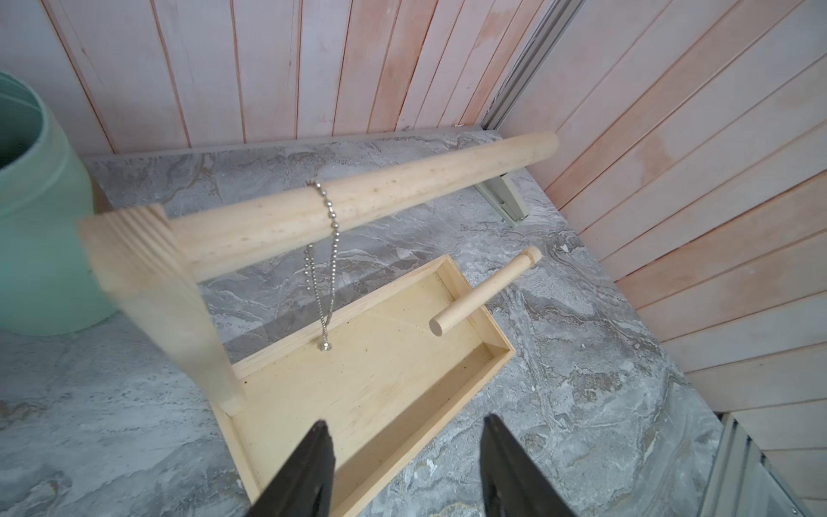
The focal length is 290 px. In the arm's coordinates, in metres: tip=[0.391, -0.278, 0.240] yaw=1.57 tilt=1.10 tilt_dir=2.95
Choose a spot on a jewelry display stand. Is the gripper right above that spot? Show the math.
Jewelry display stand: pixel (394, 379)
Going straight down, the gripper lands at: (319, 457)
Offset right in the picture ≈ 0.071 m
Offset up in the picture ≈ 0.069 m
Picture right, in the arm's axes = (cos(yaw), sin(yaw)) = (cos(1.57), sin(1.57)) = (0.001, 1.000)
Picture up, in the arm's axes = (-sin(yaw), cos(yaw)) = (-1.000, 0.001)
Move = offset right × picture right + offset up × picture up = 0.071 × (0.001, 1.000) + 0.069 × (-1.000, 0.001) = (-0.069, 0.071) m
Target = tip + move = (0.391, -0.278) + (-0.069, 0.071) = (0.322, -0.207) m
Length of the move = √((-0.069)² + 0.071²) = 0.099 m
Lined up (within 0.02 m)? 0.099 ≥ 0.02, so no
